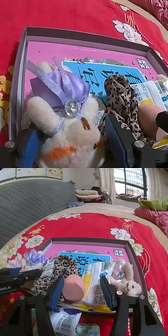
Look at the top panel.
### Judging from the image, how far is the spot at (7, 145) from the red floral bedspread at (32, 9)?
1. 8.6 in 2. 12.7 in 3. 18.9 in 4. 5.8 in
2

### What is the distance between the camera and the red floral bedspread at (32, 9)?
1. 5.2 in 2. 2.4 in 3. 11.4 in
3

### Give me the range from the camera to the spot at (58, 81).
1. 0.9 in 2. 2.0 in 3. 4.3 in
3

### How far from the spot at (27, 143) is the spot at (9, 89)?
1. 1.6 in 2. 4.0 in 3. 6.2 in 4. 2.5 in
2

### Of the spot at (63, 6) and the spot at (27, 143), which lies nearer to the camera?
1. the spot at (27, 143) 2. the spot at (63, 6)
1

